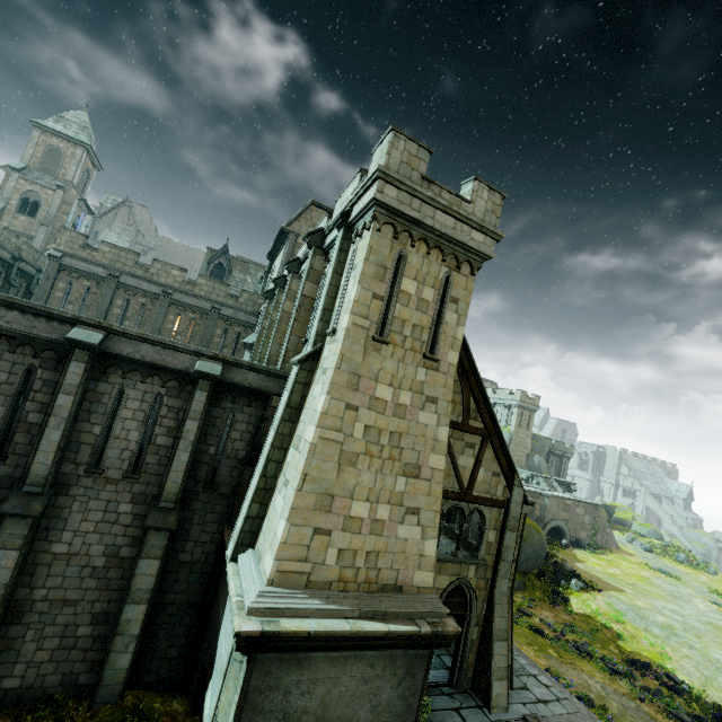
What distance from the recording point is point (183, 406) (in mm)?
11352

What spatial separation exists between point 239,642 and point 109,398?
7618 mm

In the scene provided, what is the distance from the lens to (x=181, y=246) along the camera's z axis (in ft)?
252

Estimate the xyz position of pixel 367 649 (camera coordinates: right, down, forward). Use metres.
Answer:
(0.14, 6.35, 7.95)

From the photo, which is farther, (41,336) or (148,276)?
(148,276)

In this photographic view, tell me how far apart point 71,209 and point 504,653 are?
5537 cm

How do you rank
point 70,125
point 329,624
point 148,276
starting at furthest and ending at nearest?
point 70,125
point 148,276
point 329,624

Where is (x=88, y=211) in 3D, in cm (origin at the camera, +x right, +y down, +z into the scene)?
(-3443, -1889, 4562)

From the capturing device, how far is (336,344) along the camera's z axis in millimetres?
9250

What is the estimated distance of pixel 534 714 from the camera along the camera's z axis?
12227 millimetres

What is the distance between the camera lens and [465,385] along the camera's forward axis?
42.7 feet

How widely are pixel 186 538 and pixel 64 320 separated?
23.9 feet

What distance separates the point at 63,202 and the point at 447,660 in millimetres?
54827

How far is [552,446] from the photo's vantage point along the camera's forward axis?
5753 cm

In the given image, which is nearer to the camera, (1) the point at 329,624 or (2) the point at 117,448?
(1) the point at 329,624

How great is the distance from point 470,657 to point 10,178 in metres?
57.6

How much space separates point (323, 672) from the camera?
7.66 metres

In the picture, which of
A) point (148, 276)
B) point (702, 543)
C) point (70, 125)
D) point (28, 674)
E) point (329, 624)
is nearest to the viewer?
point (329, 624)

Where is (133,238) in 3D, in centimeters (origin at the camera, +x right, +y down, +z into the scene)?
(-4400, -2369, 6988)

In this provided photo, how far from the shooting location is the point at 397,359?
31.2 ft

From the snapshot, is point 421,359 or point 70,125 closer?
point 421,359

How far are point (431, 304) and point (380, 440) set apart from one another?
397 cm

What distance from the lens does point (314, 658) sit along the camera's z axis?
7594 mm
